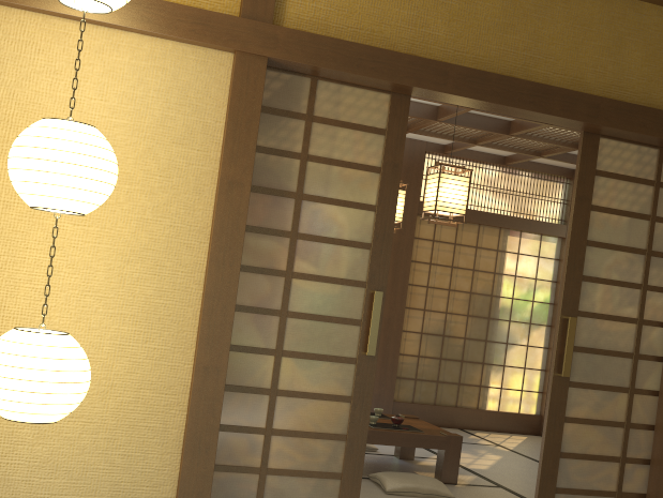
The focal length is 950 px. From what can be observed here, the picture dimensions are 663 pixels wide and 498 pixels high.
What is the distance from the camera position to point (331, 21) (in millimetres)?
4280

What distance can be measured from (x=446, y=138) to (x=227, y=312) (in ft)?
18.2

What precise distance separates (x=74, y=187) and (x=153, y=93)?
3.31ft

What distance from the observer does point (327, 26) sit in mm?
4274

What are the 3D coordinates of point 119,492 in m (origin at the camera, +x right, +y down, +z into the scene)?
(-0.89, 1.02, 4.00)

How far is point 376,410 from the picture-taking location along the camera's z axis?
7.45 meters

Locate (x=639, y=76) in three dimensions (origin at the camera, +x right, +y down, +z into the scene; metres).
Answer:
(1.54, -0.86, 4.72)

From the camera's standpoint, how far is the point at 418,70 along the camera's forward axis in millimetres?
4318

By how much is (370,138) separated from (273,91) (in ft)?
1.63

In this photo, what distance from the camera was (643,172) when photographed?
4.87m

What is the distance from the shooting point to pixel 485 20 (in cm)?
449

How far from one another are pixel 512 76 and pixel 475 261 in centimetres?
587

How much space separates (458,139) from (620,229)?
456cm

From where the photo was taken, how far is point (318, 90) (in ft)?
14.4

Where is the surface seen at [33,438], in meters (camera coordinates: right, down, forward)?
(-1.22, 0.78, 3.91)

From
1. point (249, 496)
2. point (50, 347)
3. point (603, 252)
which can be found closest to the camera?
point (50, 347)

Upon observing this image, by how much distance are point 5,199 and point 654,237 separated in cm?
316

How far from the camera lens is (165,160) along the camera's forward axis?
4.07 m

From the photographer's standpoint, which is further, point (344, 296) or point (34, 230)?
point (344, 296)

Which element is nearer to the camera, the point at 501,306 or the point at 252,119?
the point at 252,119

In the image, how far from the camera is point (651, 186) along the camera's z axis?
16.0 ft

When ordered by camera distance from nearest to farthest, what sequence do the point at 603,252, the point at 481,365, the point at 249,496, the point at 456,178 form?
the point at 249,496 → the point at 603,252 → the point at 456,178 → the point at 481,365

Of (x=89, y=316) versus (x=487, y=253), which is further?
(x=487, y=253)
